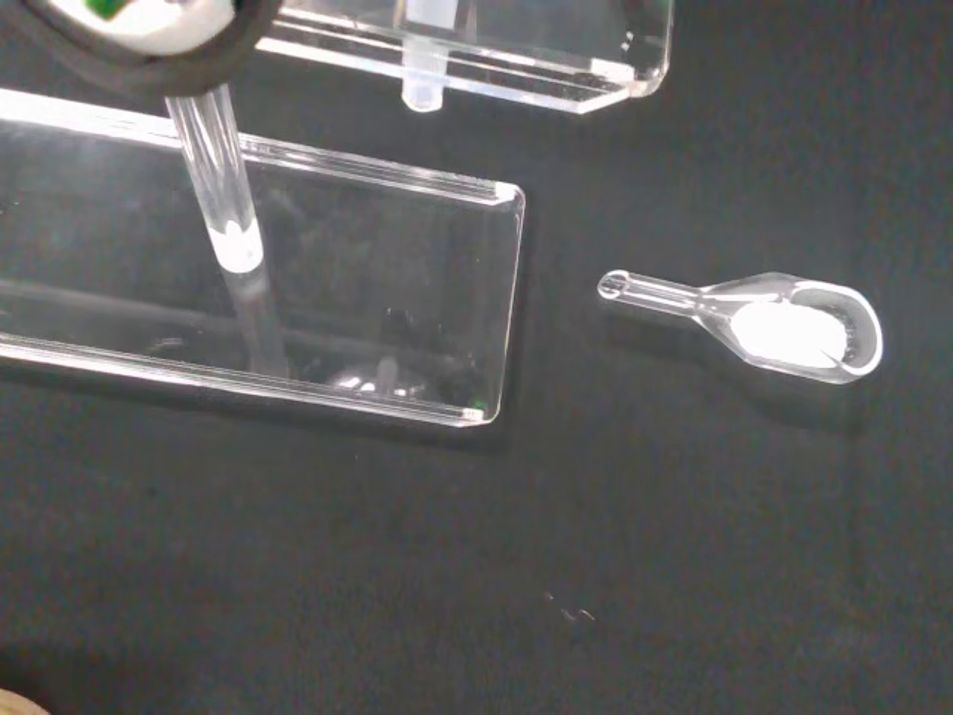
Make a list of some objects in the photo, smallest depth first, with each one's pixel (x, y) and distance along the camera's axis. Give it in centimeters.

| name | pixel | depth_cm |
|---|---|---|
| clear plastic tray | [565, 55] | 15.3 |
| translucent plastic tube | [206, 124] | 23.9 |
| clear plastic tray | [384, 288] | 33.3 |
| clear plastic scoop | [815, 329] | 34.2 |

